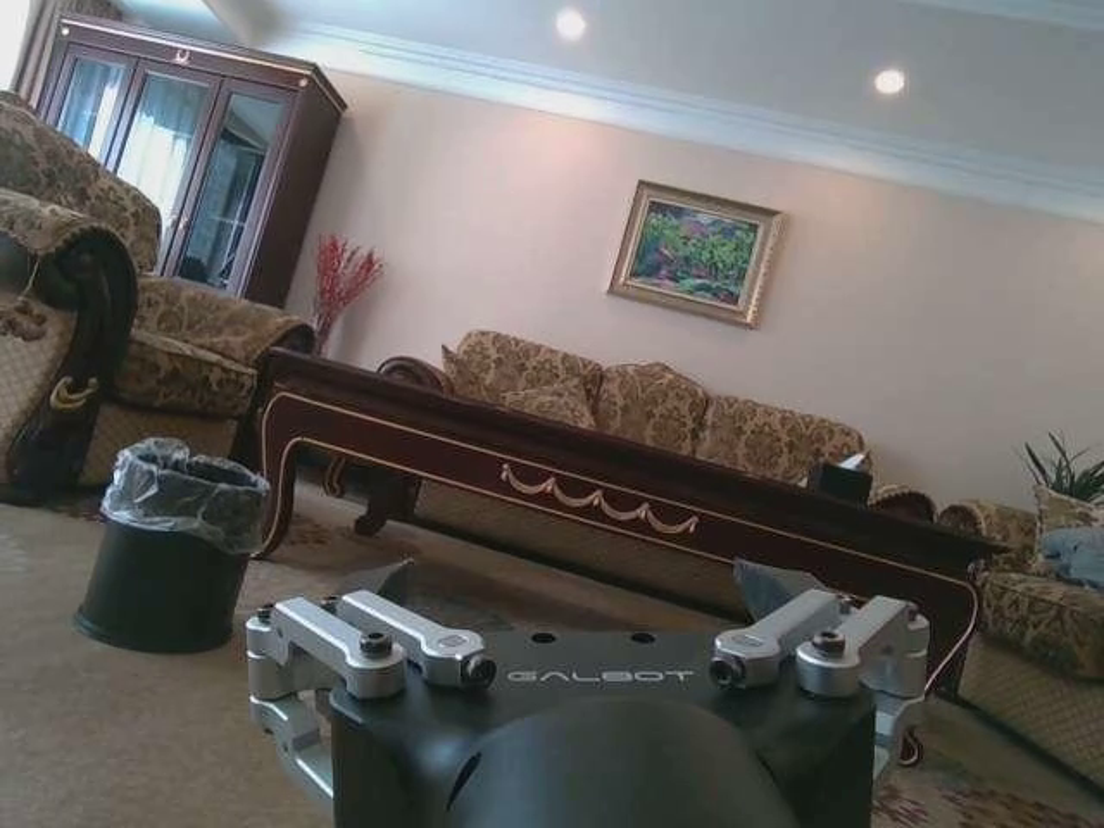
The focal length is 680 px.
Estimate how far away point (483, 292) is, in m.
3.695
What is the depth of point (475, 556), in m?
2.428
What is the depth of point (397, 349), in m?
3.692
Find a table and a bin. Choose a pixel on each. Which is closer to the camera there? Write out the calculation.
Table: pixel (587, 485), depth ≈ 151.1 cm
Bin: pixel (169, 544), depth ≈ 96.5 cm
Compare the depths: 96.5 < 151.1
Closer to the camera: bin
